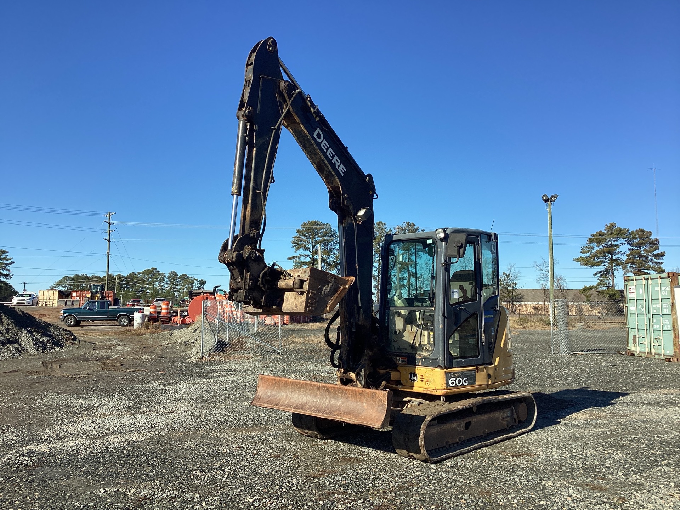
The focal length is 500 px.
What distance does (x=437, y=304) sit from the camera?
21.5ft

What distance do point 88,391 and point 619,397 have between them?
35.7 ft

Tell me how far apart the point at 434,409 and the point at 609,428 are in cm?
324

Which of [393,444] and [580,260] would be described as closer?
[393,444]

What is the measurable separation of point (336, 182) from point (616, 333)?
24794mm

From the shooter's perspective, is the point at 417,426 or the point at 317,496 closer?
the point at 317,496

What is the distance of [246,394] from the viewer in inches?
392

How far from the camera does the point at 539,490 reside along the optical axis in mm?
4898

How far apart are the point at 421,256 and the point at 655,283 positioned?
495 inches

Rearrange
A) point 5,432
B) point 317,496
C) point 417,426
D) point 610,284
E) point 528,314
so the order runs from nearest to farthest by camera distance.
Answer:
point 317,496 < point 417,426 < point 5,432 < point 528,314 < point 610,284

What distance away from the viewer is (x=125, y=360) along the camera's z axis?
52.6 ft

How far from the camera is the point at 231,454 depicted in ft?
19.8

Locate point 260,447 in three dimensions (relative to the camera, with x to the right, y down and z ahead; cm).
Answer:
(-102, 245, 634)

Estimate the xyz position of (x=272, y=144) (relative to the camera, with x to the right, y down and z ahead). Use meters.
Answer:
(-0.79, -1.28, 5.78)

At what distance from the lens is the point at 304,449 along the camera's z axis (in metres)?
6.28

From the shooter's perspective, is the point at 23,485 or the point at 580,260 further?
the point at 580,260

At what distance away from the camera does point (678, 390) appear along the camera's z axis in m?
10.6

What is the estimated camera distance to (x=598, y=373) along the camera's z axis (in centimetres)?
1306

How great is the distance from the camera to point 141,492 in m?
4.82

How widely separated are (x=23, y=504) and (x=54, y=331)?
61.2 ft

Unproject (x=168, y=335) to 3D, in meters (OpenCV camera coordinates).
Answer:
(-8.32, 3.89, 24.17)

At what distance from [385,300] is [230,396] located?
433 cm

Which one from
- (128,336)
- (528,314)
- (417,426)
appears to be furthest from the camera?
(528,314)
